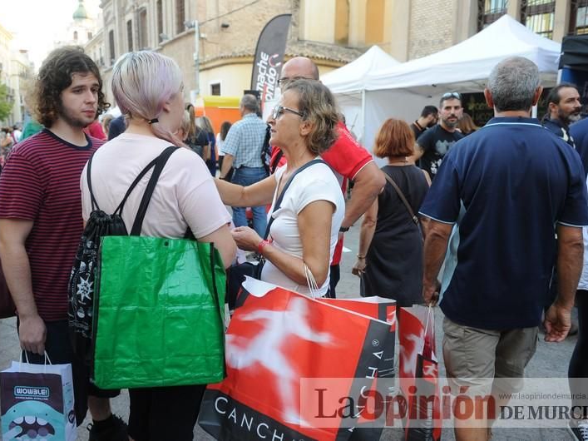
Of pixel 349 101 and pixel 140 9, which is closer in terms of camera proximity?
pixel 349 101

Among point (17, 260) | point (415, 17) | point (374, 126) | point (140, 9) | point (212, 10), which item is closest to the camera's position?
point (17, 260)

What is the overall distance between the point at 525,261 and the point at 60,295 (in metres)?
1.98

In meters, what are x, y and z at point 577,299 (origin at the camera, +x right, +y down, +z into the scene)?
(1.59, 0.44, 2.72)

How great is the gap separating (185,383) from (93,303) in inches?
15.1

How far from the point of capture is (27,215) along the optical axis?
1823 mm

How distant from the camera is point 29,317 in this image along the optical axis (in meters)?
1.89

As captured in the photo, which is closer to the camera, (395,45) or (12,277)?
(12,277)

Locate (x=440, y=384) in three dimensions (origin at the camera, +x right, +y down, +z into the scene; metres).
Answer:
(0.97, 1.08, 3.20)

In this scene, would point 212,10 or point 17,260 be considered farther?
point 212,10

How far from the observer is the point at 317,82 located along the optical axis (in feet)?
6.66

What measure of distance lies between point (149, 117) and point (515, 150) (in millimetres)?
1474

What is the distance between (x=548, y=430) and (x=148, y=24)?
27750 millimetres

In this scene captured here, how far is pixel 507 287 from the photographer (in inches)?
82.6

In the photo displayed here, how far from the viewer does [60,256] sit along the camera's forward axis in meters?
1.94

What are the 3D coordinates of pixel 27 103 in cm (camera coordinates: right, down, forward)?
(-116, -51, 206)

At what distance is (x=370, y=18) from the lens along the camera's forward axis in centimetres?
2304

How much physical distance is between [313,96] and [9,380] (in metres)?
1.65

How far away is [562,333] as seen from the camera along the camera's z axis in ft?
7.38

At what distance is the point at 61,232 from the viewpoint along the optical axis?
75.6 inches

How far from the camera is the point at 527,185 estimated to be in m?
2.02

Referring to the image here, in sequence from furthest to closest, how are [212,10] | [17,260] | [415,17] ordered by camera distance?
[212,10], [415,17], [17,260]

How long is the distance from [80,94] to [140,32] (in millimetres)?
28978
